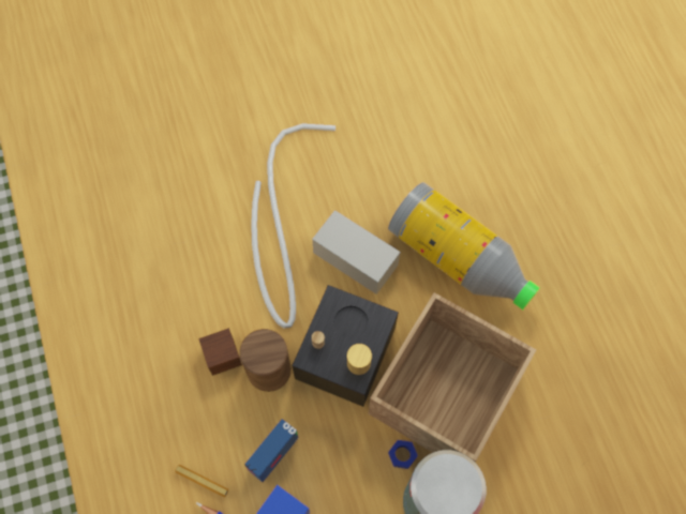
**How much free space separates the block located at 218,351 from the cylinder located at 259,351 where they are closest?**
About 0.5 cm.

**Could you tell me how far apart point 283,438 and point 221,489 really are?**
About 8.5 cm.

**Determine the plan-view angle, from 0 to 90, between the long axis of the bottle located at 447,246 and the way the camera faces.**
About 50 deg.

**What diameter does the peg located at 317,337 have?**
About 1.2 cm.

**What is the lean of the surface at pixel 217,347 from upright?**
About 90 deg.

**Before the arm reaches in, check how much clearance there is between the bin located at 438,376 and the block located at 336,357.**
About 0.8 cm.

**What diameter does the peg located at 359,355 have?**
About 2.3 cm.

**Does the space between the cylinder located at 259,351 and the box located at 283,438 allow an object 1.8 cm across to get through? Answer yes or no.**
Yes.

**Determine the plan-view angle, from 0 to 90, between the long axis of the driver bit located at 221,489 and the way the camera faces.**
About 64 deg.

